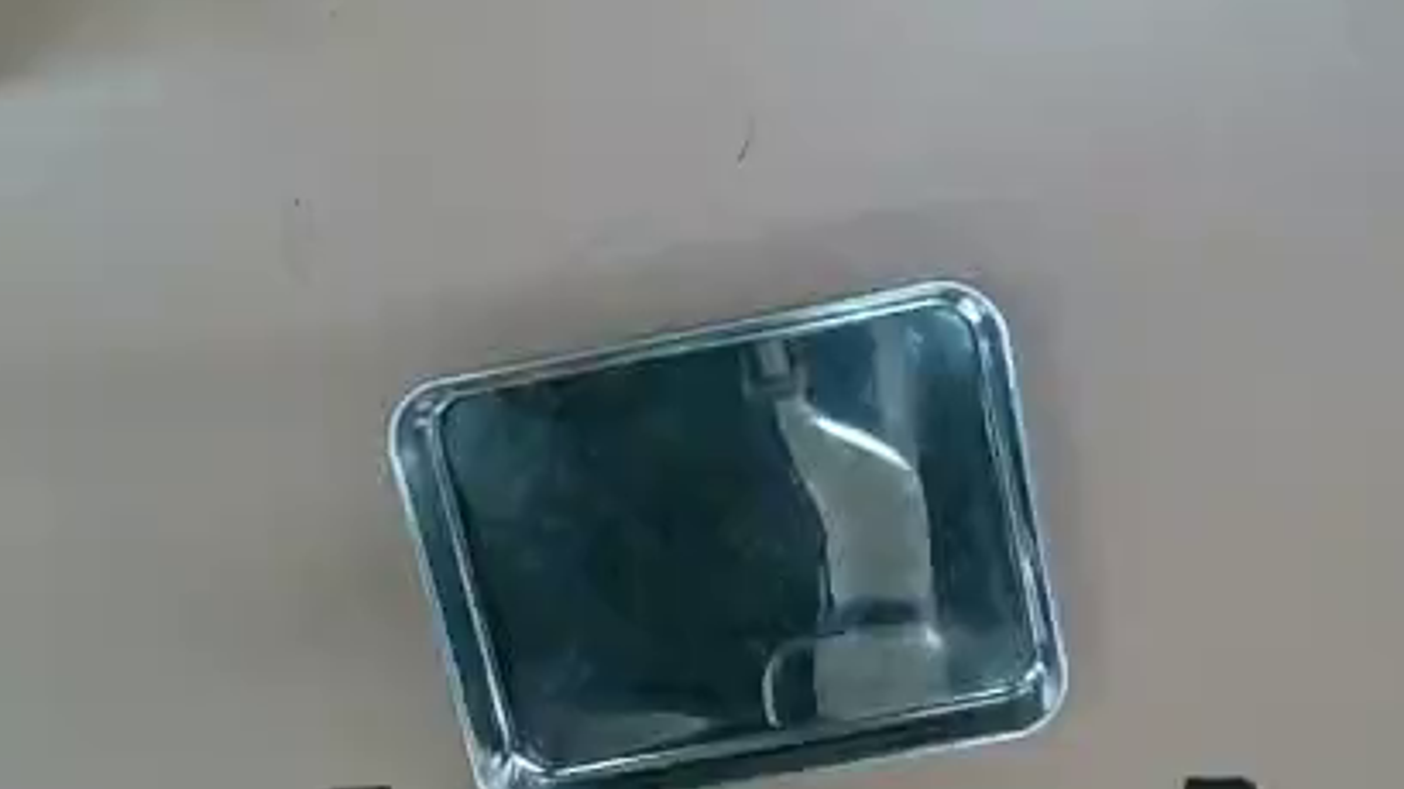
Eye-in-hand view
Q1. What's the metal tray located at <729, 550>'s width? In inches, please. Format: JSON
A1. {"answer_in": 10.4}

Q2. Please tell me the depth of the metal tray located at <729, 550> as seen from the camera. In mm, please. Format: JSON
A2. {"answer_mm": 583}

